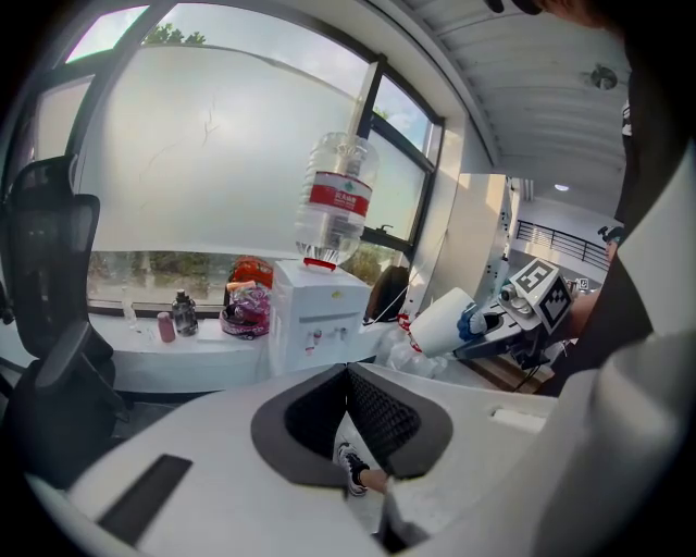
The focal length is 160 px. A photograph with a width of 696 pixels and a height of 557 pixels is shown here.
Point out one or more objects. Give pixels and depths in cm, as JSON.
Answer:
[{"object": "cup", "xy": [442, 323], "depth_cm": 20.0}]

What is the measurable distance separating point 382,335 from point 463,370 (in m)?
1.196

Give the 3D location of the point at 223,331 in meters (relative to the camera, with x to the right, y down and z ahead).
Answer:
(-0.667, 0.278, 0.745)

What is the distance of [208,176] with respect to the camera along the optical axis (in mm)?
628

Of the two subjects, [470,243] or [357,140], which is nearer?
[357,140]

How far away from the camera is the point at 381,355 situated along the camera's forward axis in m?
1.274

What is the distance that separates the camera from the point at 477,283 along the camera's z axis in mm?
1104

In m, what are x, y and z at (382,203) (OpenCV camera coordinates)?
(0.285, -0.616, 1.249)

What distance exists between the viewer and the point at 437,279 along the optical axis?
4.569 ft

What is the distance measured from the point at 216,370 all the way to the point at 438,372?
1.397 m

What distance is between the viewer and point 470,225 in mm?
1160

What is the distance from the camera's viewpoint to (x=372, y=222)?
49.76 inches

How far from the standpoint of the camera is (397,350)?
1.023 m

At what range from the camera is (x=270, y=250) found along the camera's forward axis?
3.132 ft

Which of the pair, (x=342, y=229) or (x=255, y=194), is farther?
(x=255, y=194)

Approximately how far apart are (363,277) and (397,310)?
1.393ft

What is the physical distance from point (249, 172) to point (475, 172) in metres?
2.161

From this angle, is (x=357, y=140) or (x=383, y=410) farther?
(x=357, y=140)
